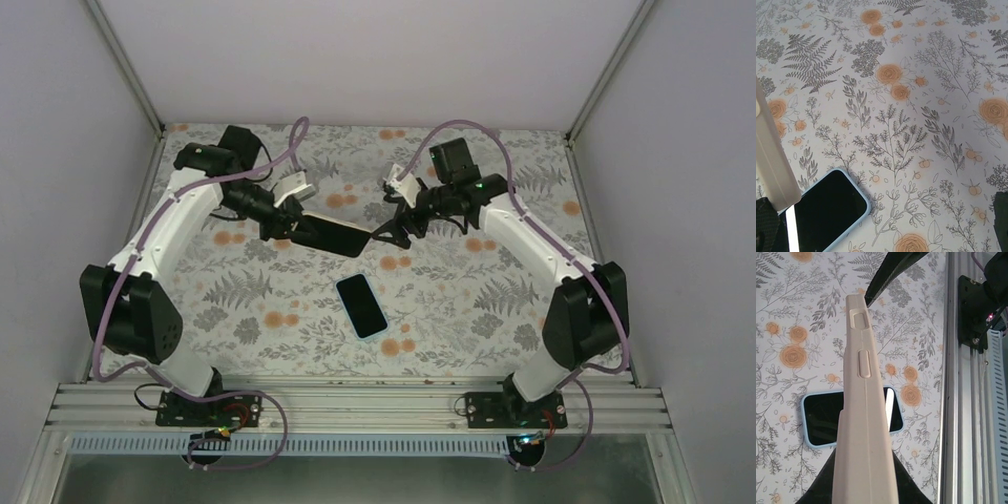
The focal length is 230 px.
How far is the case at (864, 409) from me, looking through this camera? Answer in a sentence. Its depth is about 2.8 inches.
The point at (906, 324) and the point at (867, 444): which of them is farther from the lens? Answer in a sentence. The farther one is the point at (906, 324).
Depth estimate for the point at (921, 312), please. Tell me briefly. Roughly 18.9 inches from the viewpoint.
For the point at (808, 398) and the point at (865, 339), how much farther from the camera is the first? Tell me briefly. Roughly 8.0 inches.
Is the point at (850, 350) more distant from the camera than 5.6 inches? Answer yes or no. no
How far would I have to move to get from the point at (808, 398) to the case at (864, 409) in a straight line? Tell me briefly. About 10.0 inches apart.
